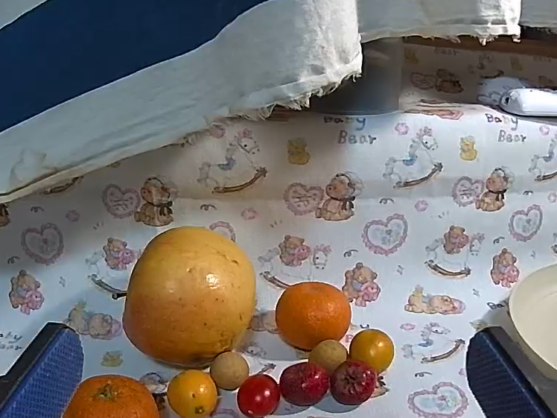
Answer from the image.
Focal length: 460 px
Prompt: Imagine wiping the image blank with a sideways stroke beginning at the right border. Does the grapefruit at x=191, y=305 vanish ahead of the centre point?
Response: no

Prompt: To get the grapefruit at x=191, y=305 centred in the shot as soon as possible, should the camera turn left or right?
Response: left

